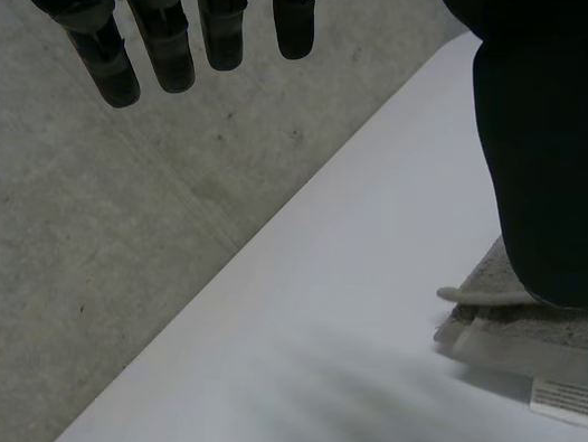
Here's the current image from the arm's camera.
[request] Which lies at the greater depth: the surface at (84,414) or the surface at (323,312)?
[reply] the surface at (84,414)
[request] Is the surface at (305,381) nearer the camera than the surface at (143,405), or is it the reverse?
[reply] the surface at (305,381)
[request] Is the surface at (25,384) less than 70 cm out from the lens?
[reply] yes
[request] Is the surface at (164,435) at less than 60 cm from the camera?
[reply] yes
[request] I'd like the distance from the camera to the surface at (489,417).
[reply] about 25.6 cm
[request] What distance is there between the surface at (323,312) and the surface at (305,381)?
[reply] about 8.0 cm
